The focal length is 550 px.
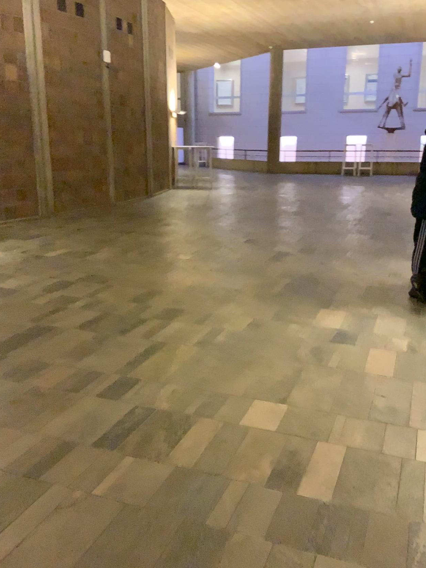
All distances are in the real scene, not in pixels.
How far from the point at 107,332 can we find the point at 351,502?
2360 mm

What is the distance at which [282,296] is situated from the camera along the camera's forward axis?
190 inches

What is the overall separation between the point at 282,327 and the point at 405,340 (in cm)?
90

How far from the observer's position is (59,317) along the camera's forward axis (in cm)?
437

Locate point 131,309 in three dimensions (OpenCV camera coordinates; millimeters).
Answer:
(-683, 214, 4555)

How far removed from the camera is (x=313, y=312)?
4.47m

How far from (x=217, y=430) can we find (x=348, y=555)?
985 millimetres

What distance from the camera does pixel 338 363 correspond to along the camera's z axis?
3561 millimetres

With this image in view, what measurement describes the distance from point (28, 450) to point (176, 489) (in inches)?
30.5

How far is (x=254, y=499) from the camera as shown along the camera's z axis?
225 centimetres

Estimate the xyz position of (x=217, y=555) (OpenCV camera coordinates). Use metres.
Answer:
(0.02, 0.97, 1.95)

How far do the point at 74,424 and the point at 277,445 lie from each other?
3.41ft

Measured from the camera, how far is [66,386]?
3255 mm

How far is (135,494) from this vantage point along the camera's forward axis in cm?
228

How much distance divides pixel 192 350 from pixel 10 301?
1.84m

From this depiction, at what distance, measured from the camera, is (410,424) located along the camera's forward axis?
111 inches

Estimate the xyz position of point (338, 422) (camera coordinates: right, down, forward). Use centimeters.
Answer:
(65, 72, 284)

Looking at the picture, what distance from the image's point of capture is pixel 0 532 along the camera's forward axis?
6.80ft
